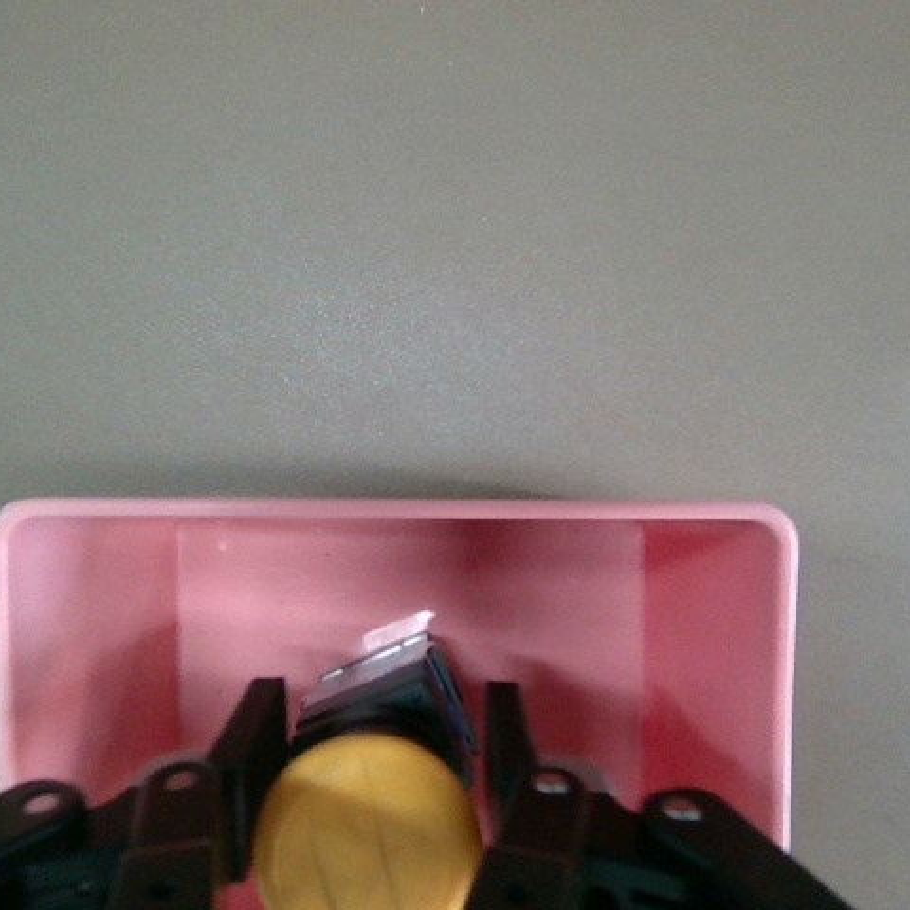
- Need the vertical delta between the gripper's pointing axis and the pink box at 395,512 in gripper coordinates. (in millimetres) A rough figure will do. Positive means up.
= +52
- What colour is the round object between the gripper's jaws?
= The round object is yellow.
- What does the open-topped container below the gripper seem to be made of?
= Smooth moulded plastic
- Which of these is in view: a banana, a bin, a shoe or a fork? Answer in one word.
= Bin
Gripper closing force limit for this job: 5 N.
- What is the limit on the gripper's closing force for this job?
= The closing force limit is 5 N.
